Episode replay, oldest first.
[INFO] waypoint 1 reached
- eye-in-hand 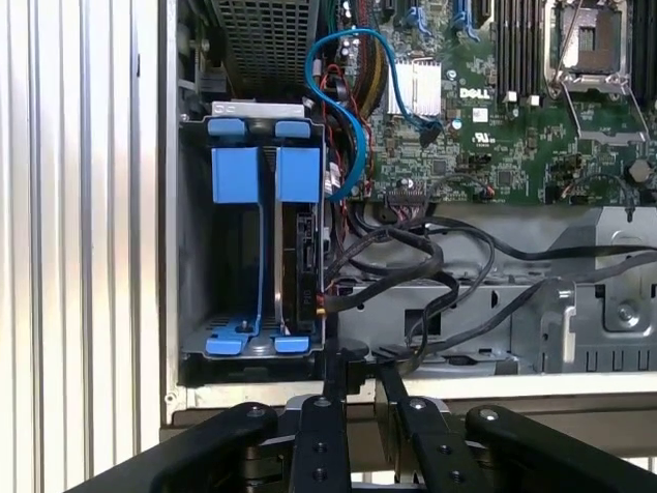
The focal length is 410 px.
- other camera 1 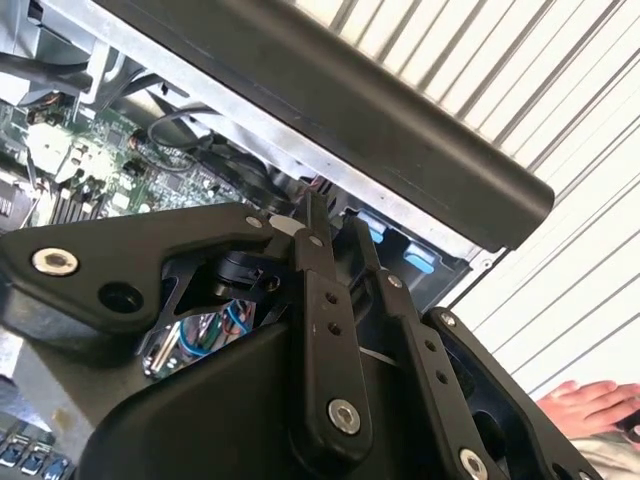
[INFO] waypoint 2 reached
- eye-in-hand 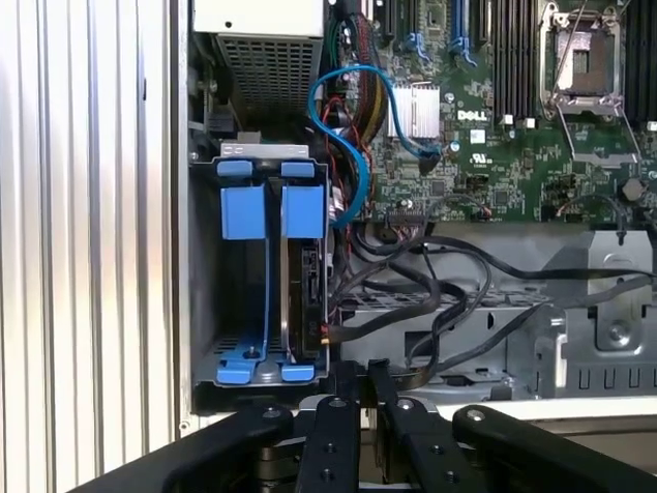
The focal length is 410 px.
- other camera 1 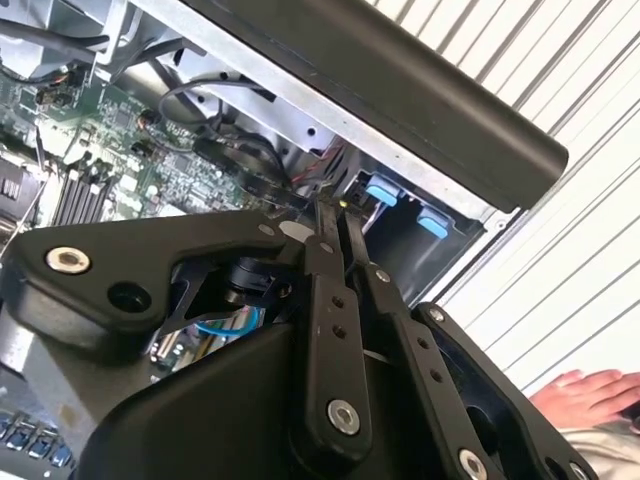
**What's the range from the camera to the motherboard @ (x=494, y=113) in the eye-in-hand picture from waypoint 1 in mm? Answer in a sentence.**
The camera is 348 millimeters from the motherboard @ (x=494, y=113) in the eye-in-hand picture from waypoint 1.

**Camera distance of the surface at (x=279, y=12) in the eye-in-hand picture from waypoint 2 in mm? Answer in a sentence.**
The camera is 197 millimeters from the surface at (x=279, y=12) in the eye-in-hand picture from waypoint 2.

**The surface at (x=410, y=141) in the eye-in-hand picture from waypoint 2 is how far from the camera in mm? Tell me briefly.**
Looks like 349 millimeters.

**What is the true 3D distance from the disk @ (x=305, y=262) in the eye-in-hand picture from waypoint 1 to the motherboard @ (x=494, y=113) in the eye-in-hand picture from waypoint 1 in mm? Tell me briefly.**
~242 millimeters

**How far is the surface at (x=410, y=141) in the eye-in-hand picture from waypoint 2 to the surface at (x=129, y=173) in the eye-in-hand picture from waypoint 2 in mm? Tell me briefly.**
About 238 millimeters, straight-line.

